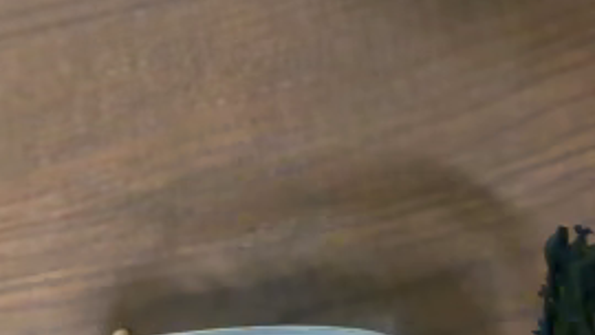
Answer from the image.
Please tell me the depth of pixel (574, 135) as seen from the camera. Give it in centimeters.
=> Roughly 27 centimeters
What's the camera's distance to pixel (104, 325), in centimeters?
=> Roughly 28 centimeters
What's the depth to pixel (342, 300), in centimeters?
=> Roughly 27 centimeters
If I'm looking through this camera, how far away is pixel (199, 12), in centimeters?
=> Roughly 29 centimeters
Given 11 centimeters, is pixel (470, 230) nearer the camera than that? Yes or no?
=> No
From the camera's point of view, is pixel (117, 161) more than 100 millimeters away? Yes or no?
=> Yes
